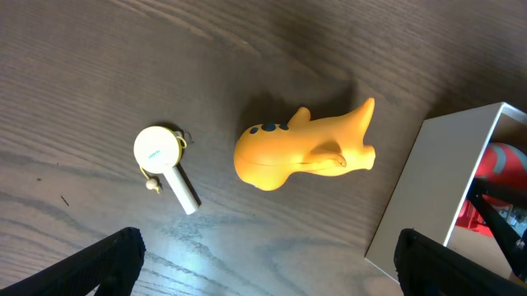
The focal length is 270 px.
If the hand keeps moving straight where it points, how far until the fingertips are level with the yellow toy in centimetres? Reply in plain English.
In the gripper's forward direction, the gap from the tips to the yellow toy measures 15.3 centimeters.
Are the gripper fingertips closer than 41 centimeters to the short handle? (yes/no)
Yes
How far must I translate sideways so my jaws align with the yellow toy in centimetres? Reply in plain English.
Taken left-right from the claw, the yellow toy is located 4.8 centimeters to the right.
